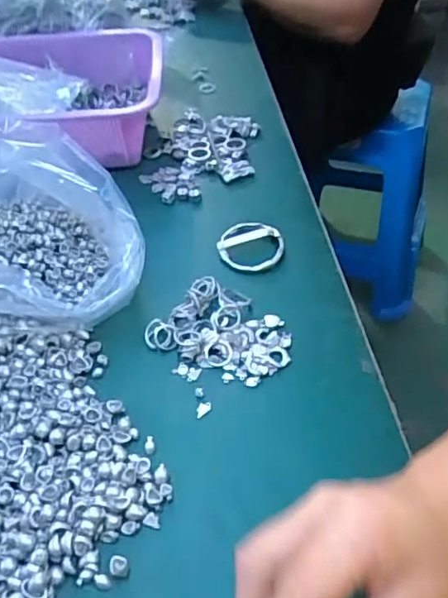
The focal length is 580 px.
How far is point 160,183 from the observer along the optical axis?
616 millimetres

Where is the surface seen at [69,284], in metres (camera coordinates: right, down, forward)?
(-0.124, -0.011, 0.470)

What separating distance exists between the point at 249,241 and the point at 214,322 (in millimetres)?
98

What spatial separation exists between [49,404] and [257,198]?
0.979 feet

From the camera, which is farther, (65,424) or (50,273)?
(50,273)

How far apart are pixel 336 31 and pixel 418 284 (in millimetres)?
680

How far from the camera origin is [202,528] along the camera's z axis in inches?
13.73

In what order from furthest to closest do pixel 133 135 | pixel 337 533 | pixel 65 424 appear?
pixel 133 135, pixel 65 424, pixel 337 533

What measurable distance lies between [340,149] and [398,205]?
0.22 metres

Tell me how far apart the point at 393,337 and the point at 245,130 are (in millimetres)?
797

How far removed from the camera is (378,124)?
3.541 feet

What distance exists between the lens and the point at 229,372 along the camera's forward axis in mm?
430

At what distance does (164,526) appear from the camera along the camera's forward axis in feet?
1.14

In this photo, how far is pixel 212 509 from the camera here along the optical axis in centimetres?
35.7

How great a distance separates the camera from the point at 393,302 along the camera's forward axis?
1335mm

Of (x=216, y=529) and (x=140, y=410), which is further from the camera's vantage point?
(x=140, y=410)

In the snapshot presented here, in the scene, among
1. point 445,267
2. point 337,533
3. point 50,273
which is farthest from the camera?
point 445,267

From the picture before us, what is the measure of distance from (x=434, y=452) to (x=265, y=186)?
0.37 metres

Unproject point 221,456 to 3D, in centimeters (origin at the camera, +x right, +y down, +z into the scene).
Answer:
(-0.2, 10.5, 38.3)

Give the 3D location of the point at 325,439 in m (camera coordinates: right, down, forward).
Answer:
(0.070, 0.097, 0.393)

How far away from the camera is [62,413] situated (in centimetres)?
40.0

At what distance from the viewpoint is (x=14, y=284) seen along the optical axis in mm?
457

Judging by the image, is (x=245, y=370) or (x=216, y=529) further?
(x=245, y=370)
